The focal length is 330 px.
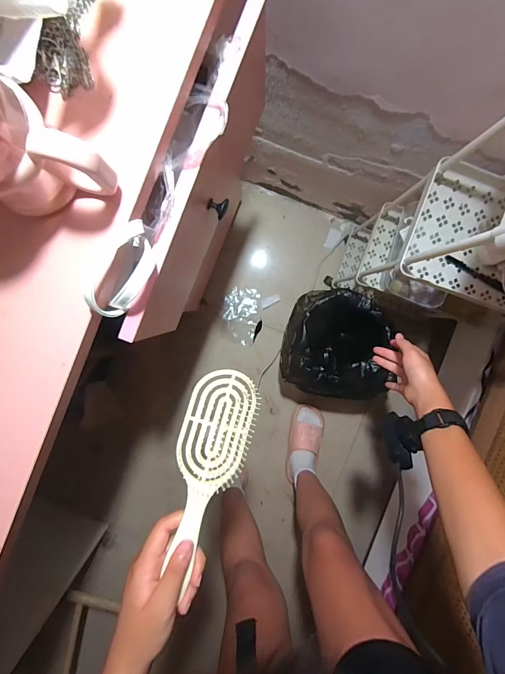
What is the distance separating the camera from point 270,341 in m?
1.037

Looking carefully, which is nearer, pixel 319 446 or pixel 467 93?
pixel 467 93

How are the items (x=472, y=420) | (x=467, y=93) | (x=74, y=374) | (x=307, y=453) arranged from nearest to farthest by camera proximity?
(x=74, y=374)
(x=467, y=93)
(x=472, y=420)
(x=307, y=453)

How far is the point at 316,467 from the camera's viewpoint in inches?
41.11

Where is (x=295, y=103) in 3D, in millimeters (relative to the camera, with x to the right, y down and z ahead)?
(75, -411, 553)

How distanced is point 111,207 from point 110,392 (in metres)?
0.828

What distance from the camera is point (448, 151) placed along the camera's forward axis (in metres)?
0.522

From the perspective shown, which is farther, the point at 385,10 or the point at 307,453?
the point at 307,453

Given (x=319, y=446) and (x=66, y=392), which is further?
(x=319, y=446)

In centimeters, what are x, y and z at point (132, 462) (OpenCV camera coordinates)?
(-38.3, 39.3, 107.4)

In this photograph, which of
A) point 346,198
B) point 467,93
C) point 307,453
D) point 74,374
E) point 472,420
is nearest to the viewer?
point 74,374

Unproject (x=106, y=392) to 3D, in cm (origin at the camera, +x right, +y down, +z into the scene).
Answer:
(-44.8, 16.3, 102.0)

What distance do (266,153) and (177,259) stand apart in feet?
1.743

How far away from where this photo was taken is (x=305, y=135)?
2.069ft

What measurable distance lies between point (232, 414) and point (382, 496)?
2.898 ft

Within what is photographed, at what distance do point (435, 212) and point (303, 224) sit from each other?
510mm

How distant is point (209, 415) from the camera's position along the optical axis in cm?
35.2

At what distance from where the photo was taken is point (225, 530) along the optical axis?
0.816 meters

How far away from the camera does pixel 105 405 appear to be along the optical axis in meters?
1.034

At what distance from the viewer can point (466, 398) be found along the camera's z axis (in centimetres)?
74.8

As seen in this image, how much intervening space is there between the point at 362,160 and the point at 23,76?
594mm

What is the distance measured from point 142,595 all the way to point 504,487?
619mm

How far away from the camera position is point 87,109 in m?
0.299
